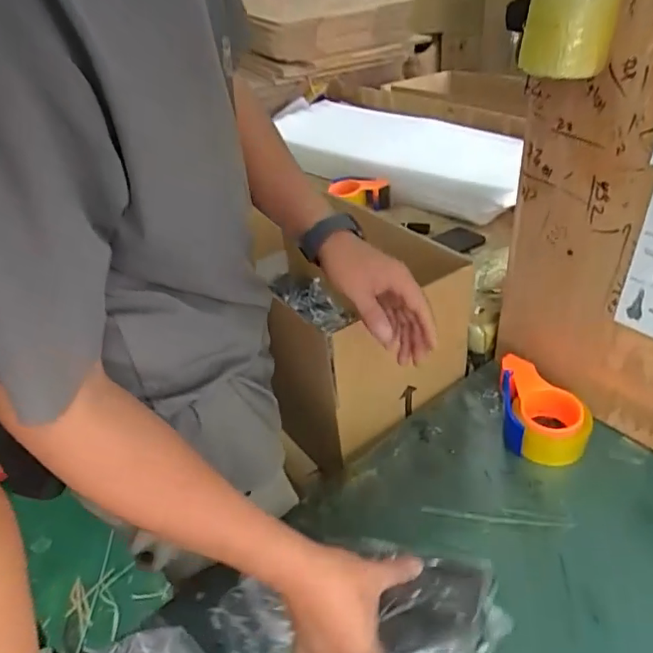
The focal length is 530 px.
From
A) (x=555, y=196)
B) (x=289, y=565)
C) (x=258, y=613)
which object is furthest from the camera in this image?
(x=555, y=196)

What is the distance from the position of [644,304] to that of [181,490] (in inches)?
22.34

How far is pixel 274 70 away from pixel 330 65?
16.3cm

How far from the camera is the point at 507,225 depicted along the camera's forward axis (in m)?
1.071

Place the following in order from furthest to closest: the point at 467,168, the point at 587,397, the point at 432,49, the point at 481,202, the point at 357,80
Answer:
the point at 432,49 → the point at 357,80 → the point at 467,168 → the point at 481,202 → the point at 587,397

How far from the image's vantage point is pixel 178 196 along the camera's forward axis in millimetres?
407

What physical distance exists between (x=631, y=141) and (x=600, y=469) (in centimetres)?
40.6

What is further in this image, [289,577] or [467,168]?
[467,168]

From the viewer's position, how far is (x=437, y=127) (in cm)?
125.9

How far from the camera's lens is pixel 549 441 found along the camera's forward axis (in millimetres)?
704

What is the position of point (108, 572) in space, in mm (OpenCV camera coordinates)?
(-574, 649, 1391)

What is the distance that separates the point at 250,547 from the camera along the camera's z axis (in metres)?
0.445

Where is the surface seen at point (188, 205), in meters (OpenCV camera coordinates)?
(-0.110, -0.097, 0.423)

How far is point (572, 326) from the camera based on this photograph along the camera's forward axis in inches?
29.24

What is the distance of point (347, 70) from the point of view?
1472 millimetres

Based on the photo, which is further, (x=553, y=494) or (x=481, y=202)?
(x=481, y=202)

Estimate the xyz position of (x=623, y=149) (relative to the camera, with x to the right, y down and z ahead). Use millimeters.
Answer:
(326, -195, 579)

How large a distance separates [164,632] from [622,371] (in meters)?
0.631

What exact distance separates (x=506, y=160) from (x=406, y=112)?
276mm

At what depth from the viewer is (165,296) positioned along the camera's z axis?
0.432 m

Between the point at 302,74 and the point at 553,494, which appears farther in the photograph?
the point at 302,74

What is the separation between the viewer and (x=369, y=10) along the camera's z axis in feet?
4.359

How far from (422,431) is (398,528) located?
157mm
